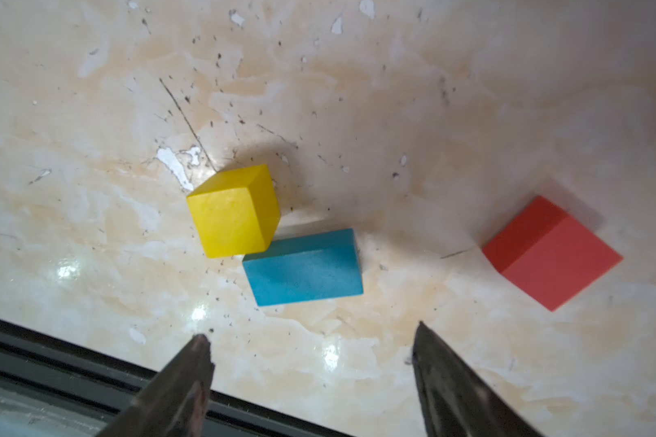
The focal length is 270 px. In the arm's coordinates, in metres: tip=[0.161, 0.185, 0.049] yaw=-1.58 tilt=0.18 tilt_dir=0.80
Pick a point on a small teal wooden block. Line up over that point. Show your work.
Small teal wooden block: at (304, 267)
Going straight down, the gripper lands at: (323, 296)
Error right in the image ≈ -0.008 m
Error up in the image ≈ 0.013 m
Image right, in the arm's axes = (cos(yaw), sin(yaw)) = (cos(-1.58), sin(-1.58)) = (-0.009, -1.000)
Image up, in the arm's axes = (-sin(yaw), cos(yaw)) = (1.000, -0.009)
Move = error right * image right + error up * image up = -0.008 * (-0.009, -1.000) + 0.013 * (1.000, -0.009) = (0.013, 0.008) m
Target = tip + move = (0.161, 0.185) + (0.013, 0.008) = (0.174, 0.193) m
Distance to move = sqrt(0.013^2 + 0.008^2) = 0.015 m
Already lined up (within 0.02 m)? 0.015 < 0.02, so yes
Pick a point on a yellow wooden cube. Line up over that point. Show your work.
Yellow wooden cube: at (233, 210)
Going straight down, the gripper lands at: (323, 296)
Error right in the image ≈ -0.031 m
Error up in the image ≈ 0.042 m
Image right, in the arm's axes = (cos(yaw), sin(yaw)) = (cos(-1.58), sin(-1.58)) = (-0.009, -1.000)
Image up, in the arm's axes = (-sin(yaw), cos(yaw)) = (1.000, -0.009)
Move = error right * image right + error up * image up = -0.031 * (-0.009, -1.000) + 0.042 * (1.000, -0.009) = (0.042, 0.031) m
Target = tip + move = (0.161, 0.185) + (0.042, 0.031) = (0.203, 0.216) m
Distance to move = sqrt(0.042^2 + 0.031^2) = 0.052 m
Already lined up (within 0.02 m)? 0.052 >= 0.02, so no
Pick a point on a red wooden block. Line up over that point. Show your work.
Red wooden block: at (551, 252)
Going straight down, the gripper lands at: (323, 296)
Error right in the image ≈ 0.083 m
Error up in the image ≈ 0.028 m
Image right, in the arm's axes = (cos(yaw), sin(yaw)) = (cos(-1.58), sin(-1.58)) = (-0.009, -1.000)
Image up, in the arm's axes = (-sin(yaw), cos(yaw)) = (1.000, -0.009)
Move = error right * image right + error up * image up = 0.083 * (-0.009, -1.000) + 0.028 * (1.000, -0.009) = (0.027, -0.083) m
Target = tip + move = (0.161, 0.185) + (0.027, -0.083) = (0.188, 0.102) m
Distance to move = sqrt(0.027^2 + (-0.083)^2) = 0.087 m
Already lined up (within 0.02 m)? 0.087 >= 0.02, so no
